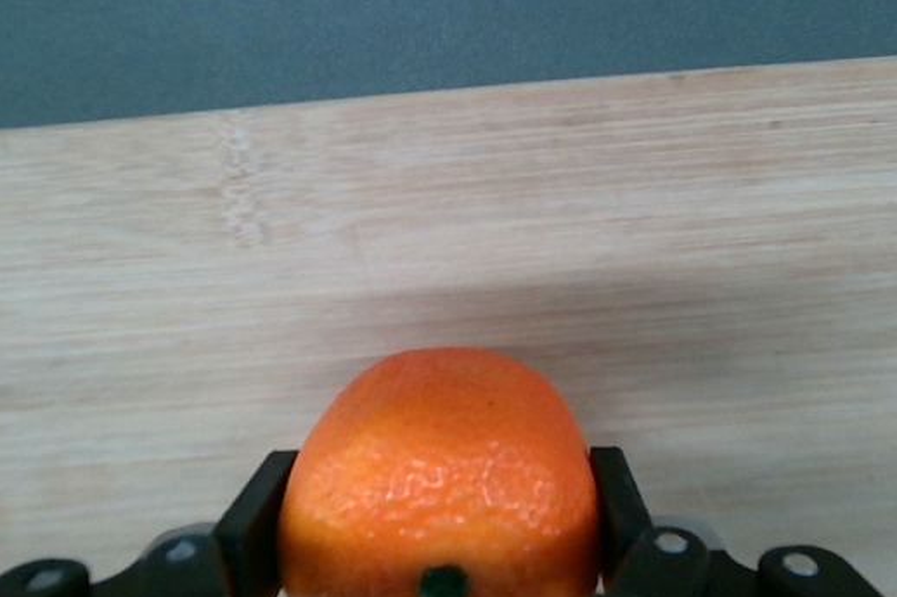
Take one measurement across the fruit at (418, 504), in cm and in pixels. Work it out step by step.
True size: about 6.0 cm
Edges: (283, 504), (596, 504)
Size in pixels = 596 - 283 = 313 px
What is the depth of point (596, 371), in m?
0.175
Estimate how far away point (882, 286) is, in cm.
17.0
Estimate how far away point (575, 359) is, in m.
0.175
